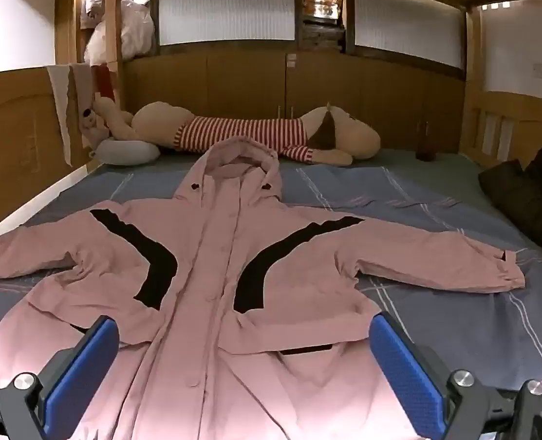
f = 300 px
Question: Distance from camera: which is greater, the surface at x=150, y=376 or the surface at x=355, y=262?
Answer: That's the surface at x=355, y=262.

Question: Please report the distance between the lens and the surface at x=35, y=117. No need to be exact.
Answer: 708 mm from the camera.

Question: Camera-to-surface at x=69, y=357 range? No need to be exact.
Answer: I'd say 68 mm.

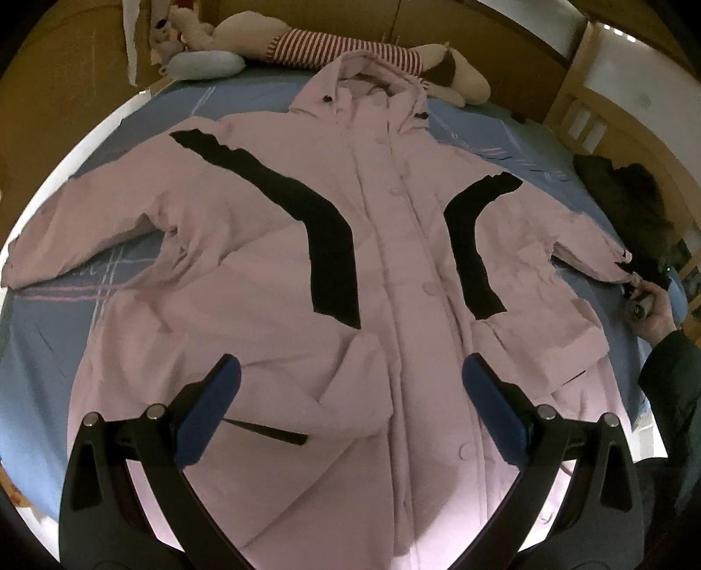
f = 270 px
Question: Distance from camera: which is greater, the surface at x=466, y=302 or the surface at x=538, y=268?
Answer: That's the surface at x=538, y=268.

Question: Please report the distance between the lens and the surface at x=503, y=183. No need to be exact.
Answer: 396 mm from the camera.

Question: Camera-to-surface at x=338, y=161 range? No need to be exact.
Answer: I'd say 350 mm.

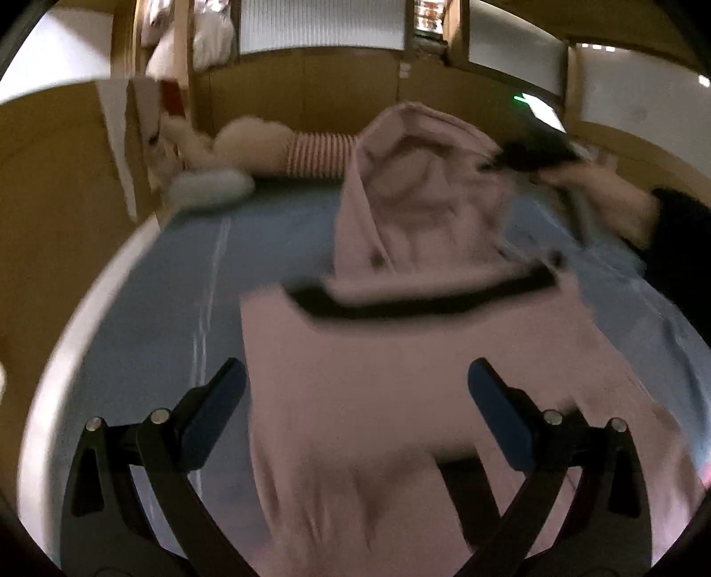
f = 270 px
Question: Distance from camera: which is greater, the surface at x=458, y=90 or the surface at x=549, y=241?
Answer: That's the surface at x=458, y=90.

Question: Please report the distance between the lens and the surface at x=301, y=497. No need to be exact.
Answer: 146 mm from the camera.

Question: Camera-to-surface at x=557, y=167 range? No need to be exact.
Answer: I'd say 233 mm.

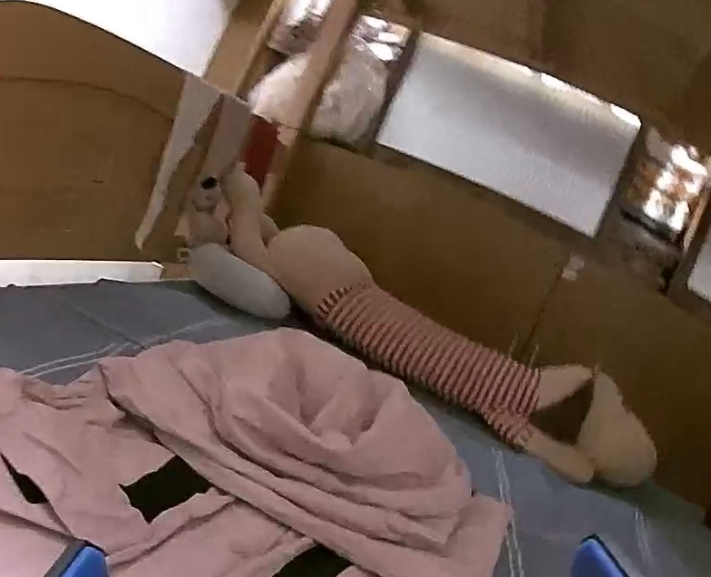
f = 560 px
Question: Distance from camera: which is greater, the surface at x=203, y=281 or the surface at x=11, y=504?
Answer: That's the surface at x=203, y=281.

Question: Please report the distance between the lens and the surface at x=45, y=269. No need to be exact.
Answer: 923 mm from the camera.

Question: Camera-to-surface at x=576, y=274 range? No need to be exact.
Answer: I'd say 1440 mm.

